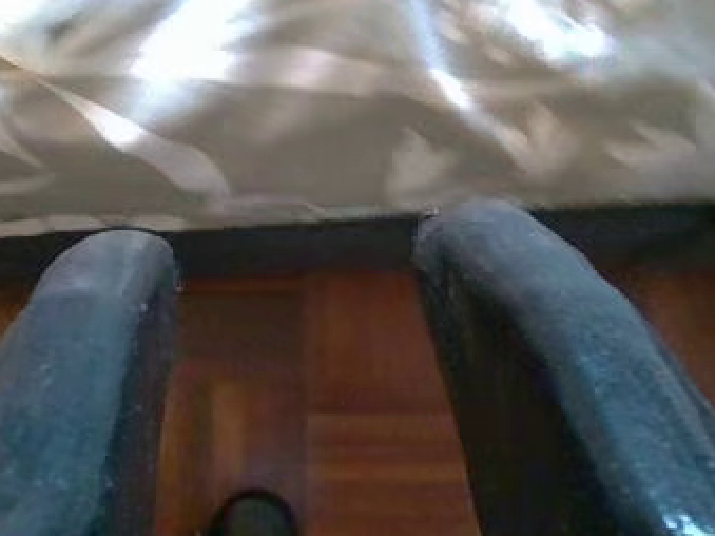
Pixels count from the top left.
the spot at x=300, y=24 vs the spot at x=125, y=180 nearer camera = The spot at x=300, y=24.
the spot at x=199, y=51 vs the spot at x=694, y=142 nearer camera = The spot at x=199, y=51.
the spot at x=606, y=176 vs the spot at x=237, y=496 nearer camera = The spot at x=606, y=176.
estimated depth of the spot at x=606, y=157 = 13.9 inches.
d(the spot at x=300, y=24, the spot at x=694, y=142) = 6.7 inches.
